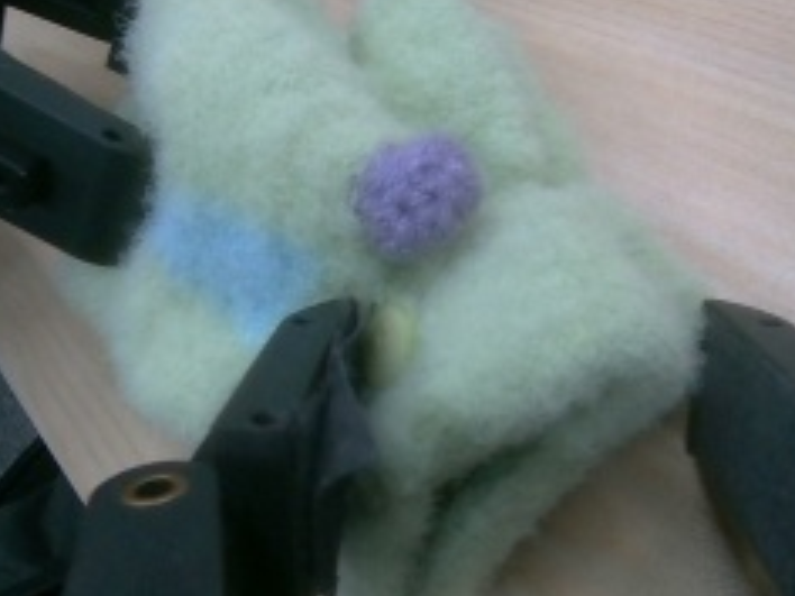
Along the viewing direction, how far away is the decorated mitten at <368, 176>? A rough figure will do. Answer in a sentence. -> From the viewpoint of this photo, the decorated mitten at <368, 176> is 0.09 metres away.
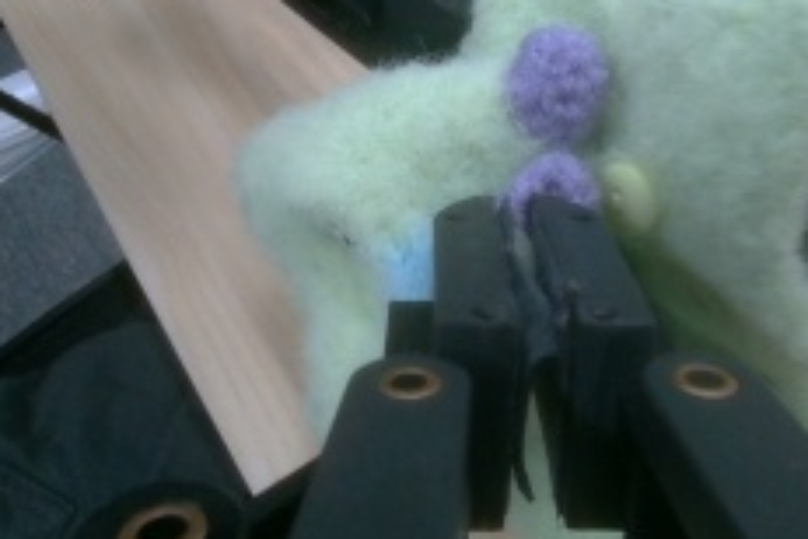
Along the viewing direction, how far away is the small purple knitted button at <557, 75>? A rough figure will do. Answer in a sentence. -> From the viewpoint of this photo, the small purple knitted button at <557, 75> is 0.10 metres away.
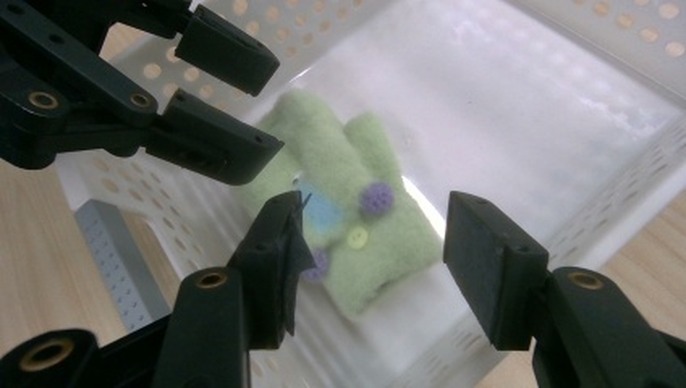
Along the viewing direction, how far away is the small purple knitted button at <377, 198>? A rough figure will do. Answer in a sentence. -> From the viewpoint of this photo, the small purple knitted button at <377, 198> is 0.16 metres away.
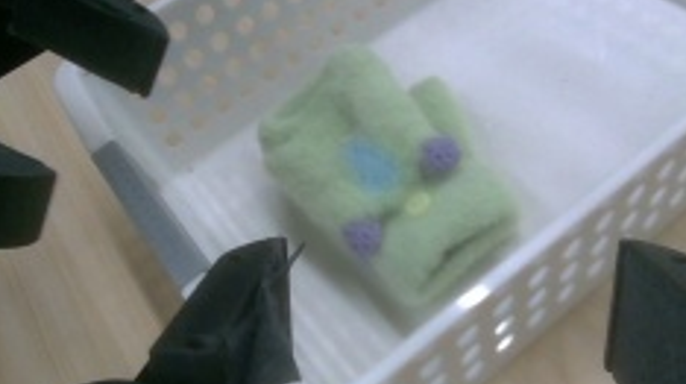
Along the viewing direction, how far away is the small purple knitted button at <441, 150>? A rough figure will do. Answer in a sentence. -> From the viewpoint of this photo, the small purple knitted button at <441, 150> is 0.24 metres away.
